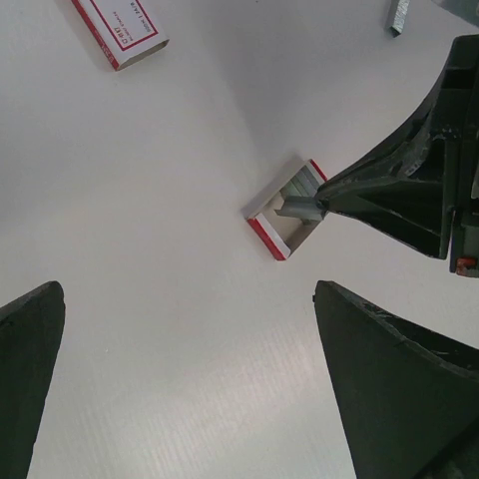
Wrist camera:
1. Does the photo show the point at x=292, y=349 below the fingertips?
yes
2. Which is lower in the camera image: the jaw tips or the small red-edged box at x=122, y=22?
the jaw tips
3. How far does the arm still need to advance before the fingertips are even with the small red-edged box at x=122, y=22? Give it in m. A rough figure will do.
approx. 0.18 meters
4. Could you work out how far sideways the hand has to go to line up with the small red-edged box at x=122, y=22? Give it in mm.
left: 40 millimeters
